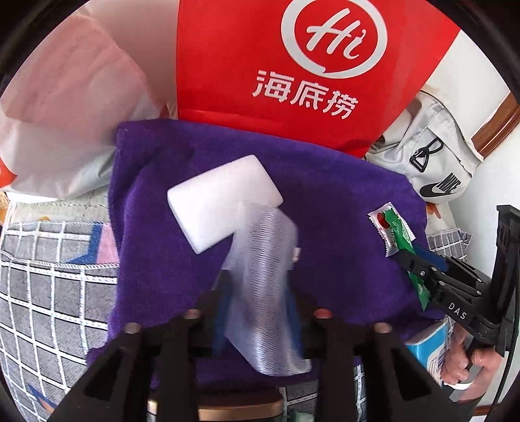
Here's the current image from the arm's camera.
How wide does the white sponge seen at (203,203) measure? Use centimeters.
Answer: 4.4 centimeters, roughly.
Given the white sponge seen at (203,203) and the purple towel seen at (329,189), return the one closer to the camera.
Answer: The white sponge, I think.
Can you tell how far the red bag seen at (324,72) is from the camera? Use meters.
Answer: Around 0.119 meters.
